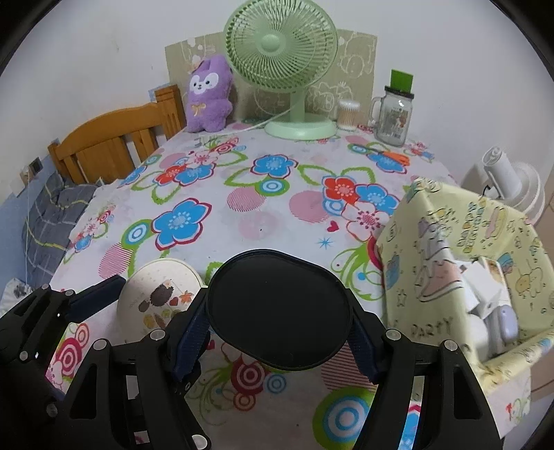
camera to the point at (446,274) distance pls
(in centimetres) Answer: 8.6 centimetres.
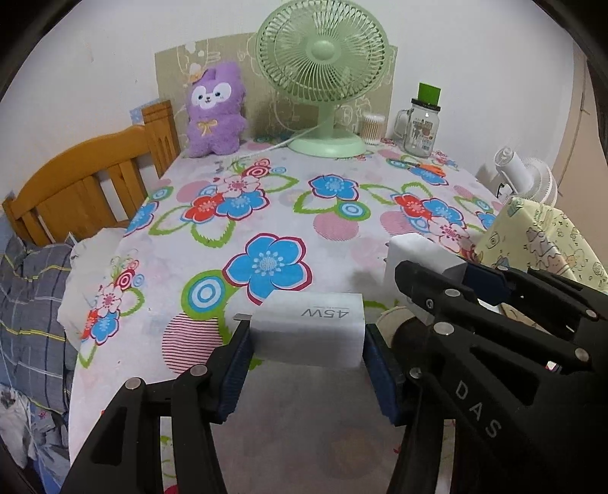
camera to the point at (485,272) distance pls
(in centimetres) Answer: 9.9 centimetres.
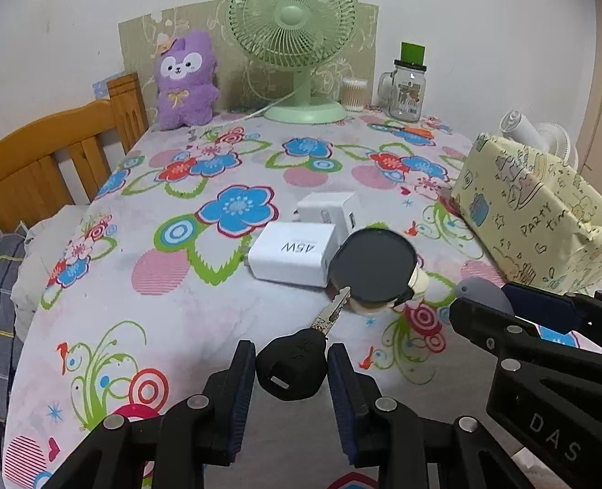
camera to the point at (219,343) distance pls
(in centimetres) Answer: 17.4 centimetres.
